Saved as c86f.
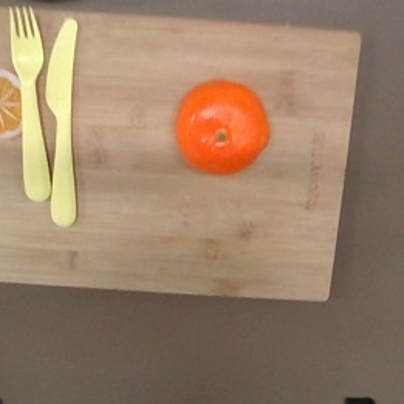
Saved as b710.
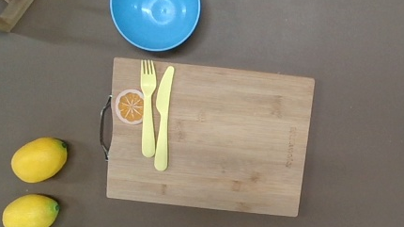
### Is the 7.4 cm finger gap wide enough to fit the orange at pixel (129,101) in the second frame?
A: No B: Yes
B

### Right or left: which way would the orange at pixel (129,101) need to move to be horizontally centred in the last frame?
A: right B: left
A

